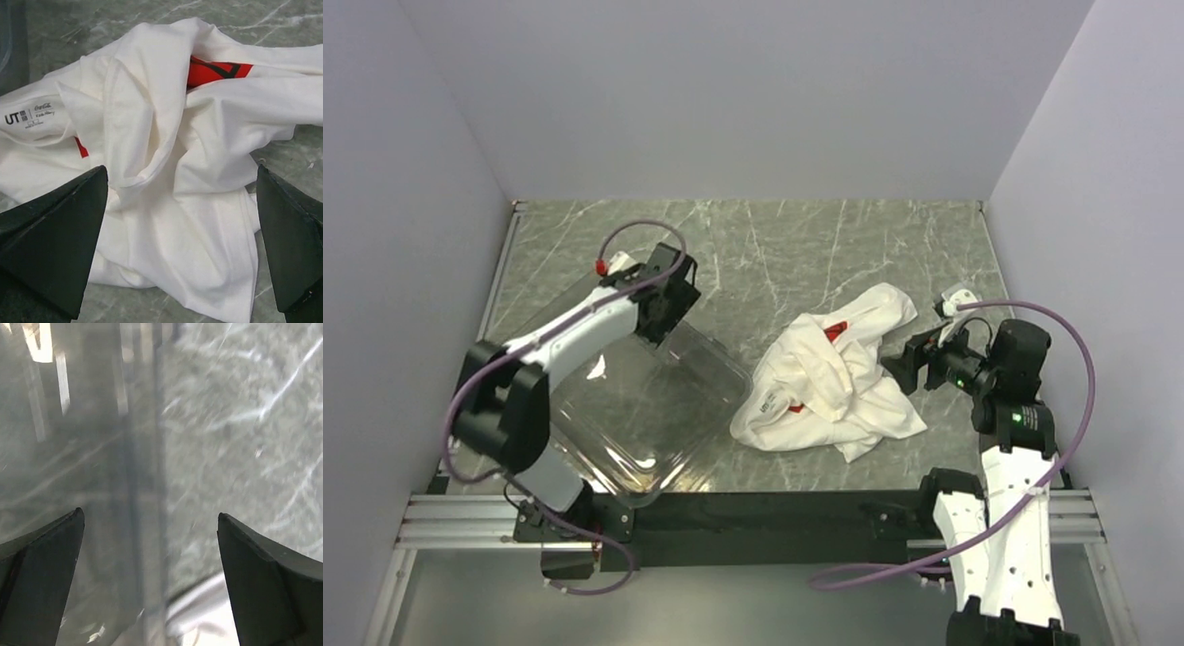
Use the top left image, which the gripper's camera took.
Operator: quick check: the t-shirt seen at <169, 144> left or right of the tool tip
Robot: Left
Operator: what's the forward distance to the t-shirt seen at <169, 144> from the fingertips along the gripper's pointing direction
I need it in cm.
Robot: 10.5 cm
